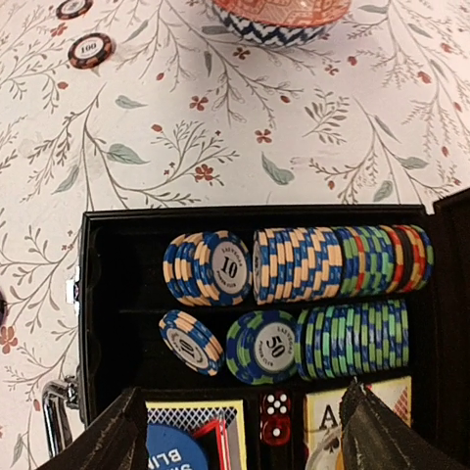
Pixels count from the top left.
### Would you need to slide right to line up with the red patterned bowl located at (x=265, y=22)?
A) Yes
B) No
A)

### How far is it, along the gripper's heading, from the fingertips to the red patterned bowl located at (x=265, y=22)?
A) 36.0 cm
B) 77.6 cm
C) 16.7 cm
C)

